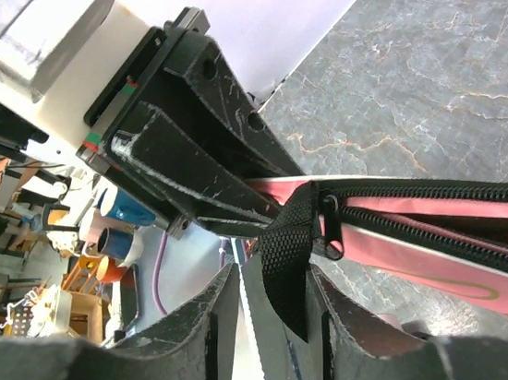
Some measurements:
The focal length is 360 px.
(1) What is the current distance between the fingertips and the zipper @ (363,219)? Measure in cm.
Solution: 4.3 centimeters.
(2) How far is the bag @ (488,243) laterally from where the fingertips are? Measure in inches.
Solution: 2.8 inches right.
